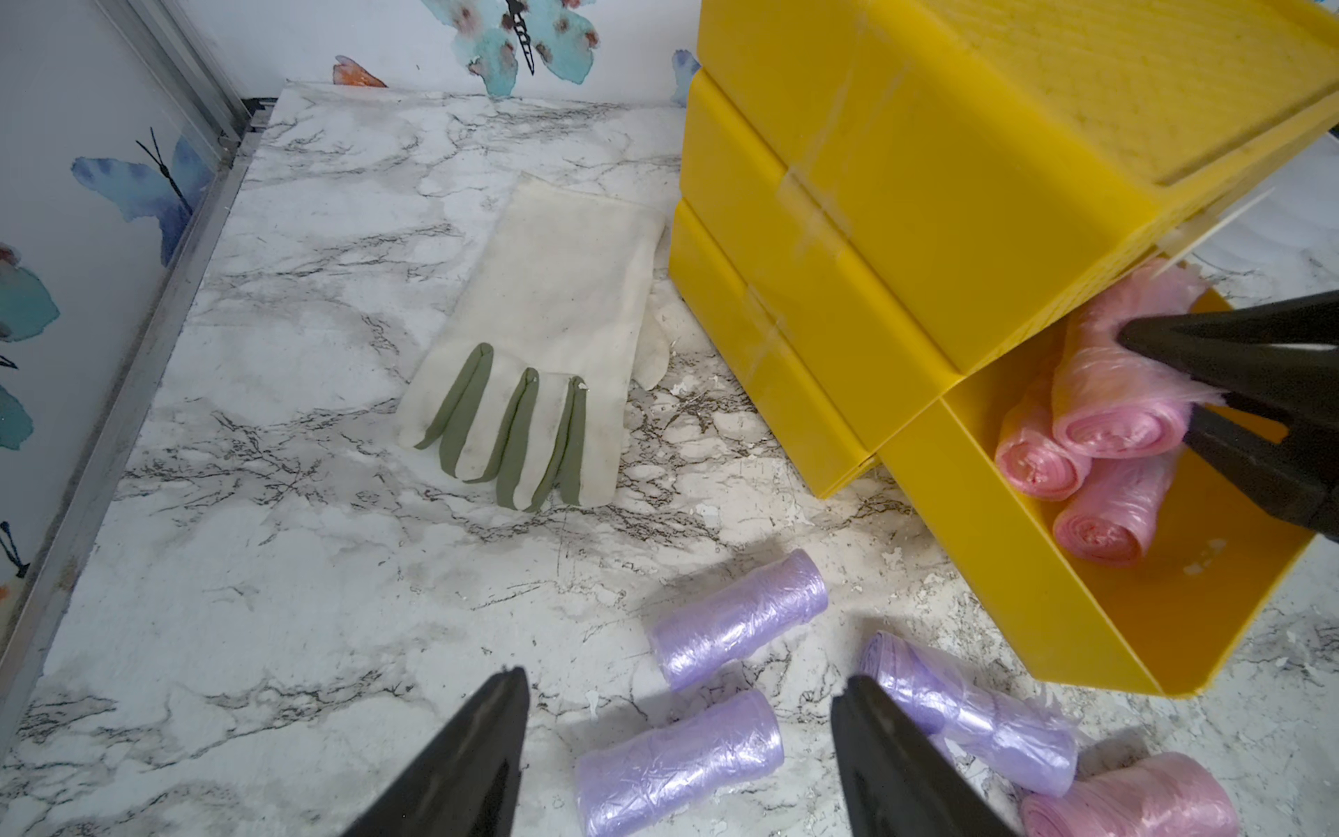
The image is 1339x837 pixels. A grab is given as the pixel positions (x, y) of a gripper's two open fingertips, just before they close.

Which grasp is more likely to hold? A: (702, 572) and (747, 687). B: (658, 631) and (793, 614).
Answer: A

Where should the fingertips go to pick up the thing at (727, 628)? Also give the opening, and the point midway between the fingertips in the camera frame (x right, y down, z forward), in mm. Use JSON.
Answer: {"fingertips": [[712, 572], [758, 674]], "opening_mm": 58, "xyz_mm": [34, 107, 275]}

